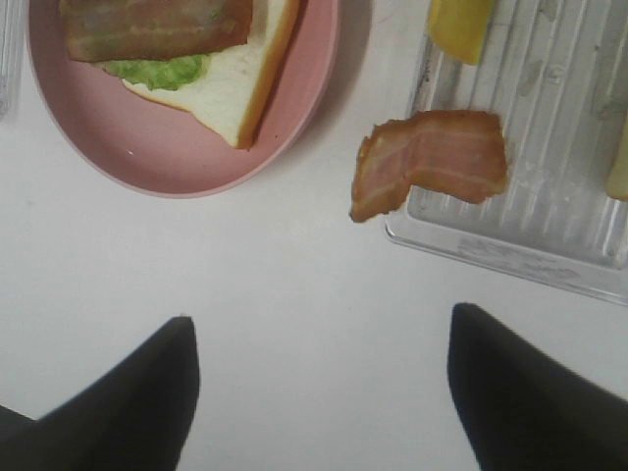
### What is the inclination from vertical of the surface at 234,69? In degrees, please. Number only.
89

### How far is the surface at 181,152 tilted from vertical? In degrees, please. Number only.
79

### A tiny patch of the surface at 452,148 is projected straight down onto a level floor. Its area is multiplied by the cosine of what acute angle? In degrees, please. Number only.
14

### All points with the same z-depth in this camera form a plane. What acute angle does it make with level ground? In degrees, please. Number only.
19

